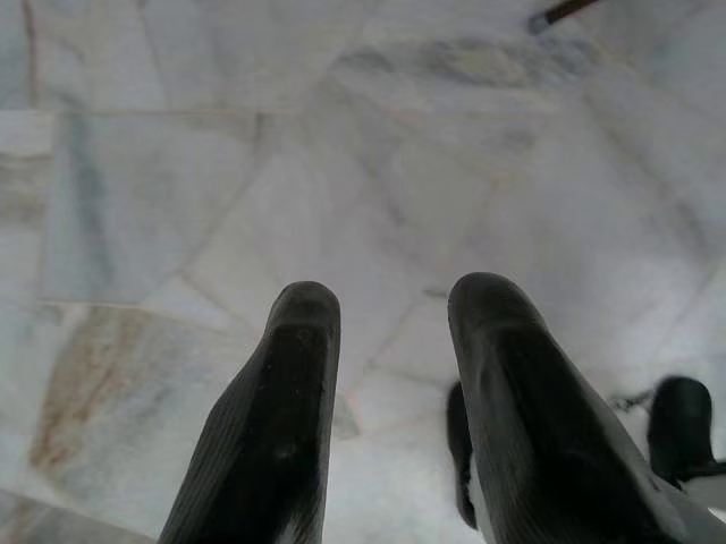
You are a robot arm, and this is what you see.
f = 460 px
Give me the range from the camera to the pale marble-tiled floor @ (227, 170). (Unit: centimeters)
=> ~74.3 cm.
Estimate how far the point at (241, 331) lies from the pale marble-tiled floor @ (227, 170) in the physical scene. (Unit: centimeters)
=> ~25.5 cm.
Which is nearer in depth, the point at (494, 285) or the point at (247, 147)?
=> The point at (494, 285).
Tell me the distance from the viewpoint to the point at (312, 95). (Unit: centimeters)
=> ~73.7 cm.
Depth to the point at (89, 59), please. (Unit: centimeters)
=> ~83.8 cm.
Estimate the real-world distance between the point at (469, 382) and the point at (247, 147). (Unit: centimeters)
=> ~71.5 cm.
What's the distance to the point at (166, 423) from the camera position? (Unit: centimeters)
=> ~71.1 cm.
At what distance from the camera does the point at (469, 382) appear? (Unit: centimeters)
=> ~9.5 cm.
